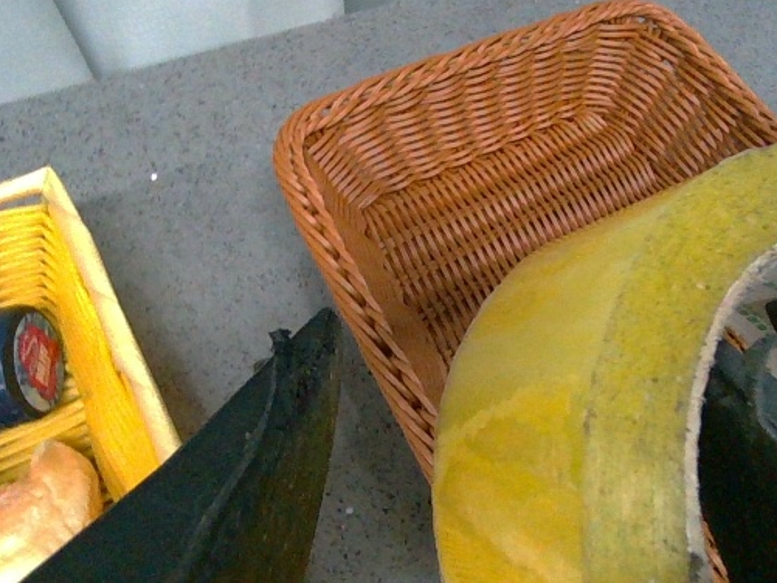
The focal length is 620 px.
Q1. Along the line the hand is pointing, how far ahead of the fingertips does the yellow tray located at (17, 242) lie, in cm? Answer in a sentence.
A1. In the gripper's forward direction, the gap from the tips to the yellow tray located at (17, 242) measures 14.6 cm.

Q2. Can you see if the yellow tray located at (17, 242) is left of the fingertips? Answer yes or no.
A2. yes

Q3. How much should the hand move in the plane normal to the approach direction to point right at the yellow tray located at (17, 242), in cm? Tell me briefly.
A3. Move the gripper 19.2 cm left and 7.4 cm down.

